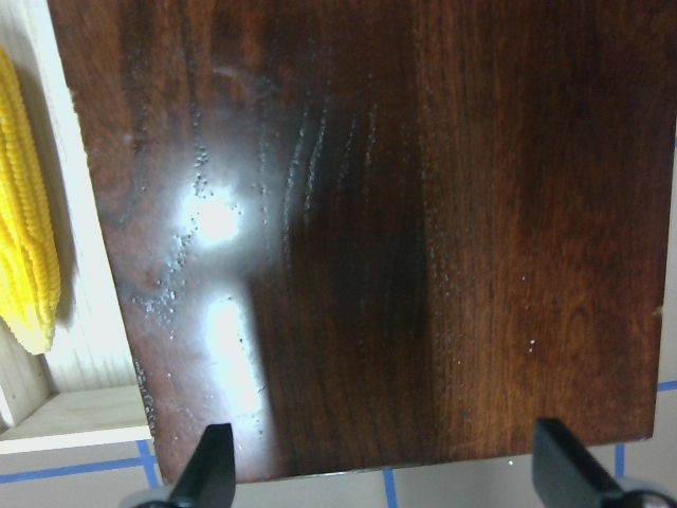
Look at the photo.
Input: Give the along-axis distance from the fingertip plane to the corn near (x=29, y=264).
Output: 13.6 cm or so.
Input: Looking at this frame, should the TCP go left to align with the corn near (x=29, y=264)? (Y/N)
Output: Y.
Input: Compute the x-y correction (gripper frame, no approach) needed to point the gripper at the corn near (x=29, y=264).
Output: Move 20.0 cm to the left and 3.7 cm up.
